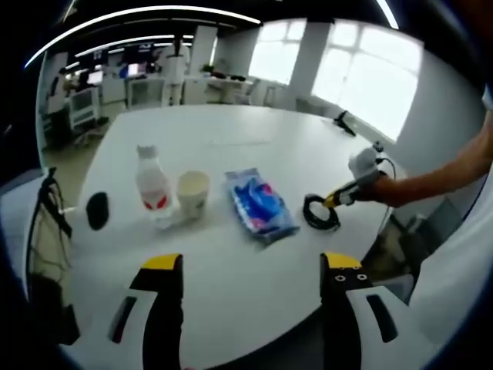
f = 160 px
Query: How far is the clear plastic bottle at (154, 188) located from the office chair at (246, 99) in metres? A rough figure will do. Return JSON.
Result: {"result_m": 2.94}
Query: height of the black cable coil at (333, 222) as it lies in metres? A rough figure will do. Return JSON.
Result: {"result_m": 0.02}
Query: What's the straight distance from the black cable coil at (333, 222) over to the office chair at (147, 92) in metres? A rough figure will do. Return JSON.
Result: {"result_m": 1.97}
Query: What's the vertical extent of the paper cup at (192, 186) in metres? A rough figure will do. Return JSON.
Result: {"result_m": 0.08}
